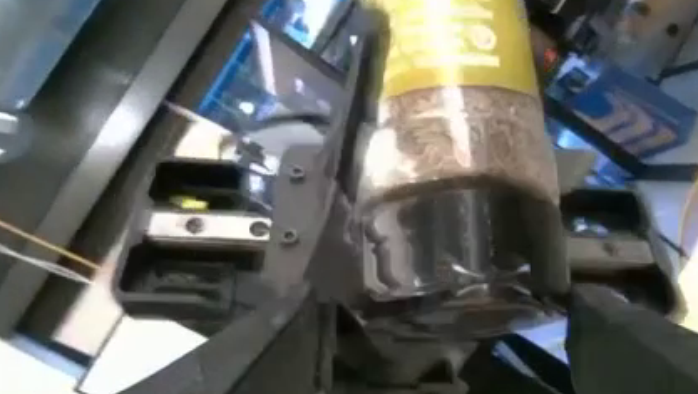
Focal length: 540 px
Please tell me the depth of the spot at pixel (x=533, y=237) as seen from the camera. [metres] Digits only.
0.107
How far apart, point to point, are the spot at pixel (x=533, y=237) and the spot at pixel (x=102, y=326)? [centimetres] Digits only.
331.4
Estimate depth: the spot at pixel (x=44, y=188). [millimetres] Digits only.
3542
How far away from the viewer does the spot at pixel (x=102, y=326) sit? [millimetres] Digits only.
3043
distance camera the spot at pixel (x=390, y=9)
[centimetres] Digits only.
13.1
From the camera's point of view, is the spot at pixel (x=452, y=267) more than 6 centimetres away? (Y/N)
Y
